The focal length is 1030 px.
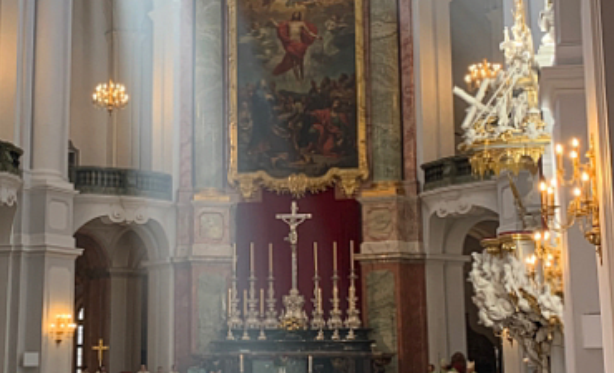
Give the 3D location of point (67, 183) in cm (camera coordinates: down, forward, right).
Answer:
(-8, 2209, -523)

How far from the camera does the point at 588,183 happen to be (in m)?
6.87

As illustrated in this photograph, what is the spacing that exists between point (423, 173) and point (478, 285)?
6.25 metres

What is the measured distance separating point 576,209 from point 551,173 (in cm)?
431

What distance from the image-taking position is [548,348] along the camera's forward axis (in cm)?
1527

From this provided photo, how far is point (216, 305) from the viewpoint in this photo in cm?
2312

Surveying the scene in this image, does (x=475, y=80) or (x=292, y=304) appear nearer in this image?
(x=475, y=80)

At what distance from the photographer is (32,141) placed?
857 inches

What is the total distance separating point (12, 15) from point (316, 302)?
887 centimetres

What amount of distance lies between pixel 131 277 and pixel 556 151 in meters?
20.6

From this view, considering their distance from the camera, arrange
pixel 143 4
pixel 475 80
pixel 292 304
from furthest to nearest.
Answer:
pixel 143 4 → pixel 292 304 → pixel 475 80

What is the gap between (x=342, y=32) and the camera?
24.6 m

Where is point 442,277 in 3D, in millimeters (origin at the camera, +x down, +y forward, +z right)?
(2072, 23470, 3040)

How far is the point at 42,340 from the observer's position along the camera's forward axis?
20.8 metres

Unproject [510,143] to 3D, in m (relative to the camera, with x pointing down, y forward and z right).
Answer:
(-0.52, 12.88, 2.47)

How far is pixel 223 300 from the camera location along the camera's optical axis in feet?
76.0

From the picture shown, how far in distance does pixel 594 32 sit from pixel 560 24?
2494 millimetres

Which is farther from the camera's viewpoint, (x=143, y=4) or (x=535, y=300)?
(x=143, y=4)

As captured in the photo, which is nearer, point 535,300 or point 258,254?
point 535,300

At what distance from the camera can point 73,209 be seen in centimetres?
2273

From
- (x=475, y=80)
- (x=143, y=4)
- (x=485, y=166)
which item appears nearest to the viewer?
(x=485, y=166)

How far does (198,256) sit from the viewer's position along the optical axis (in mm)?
23301

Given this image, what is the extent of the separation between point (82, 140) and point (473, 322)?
11721 mm
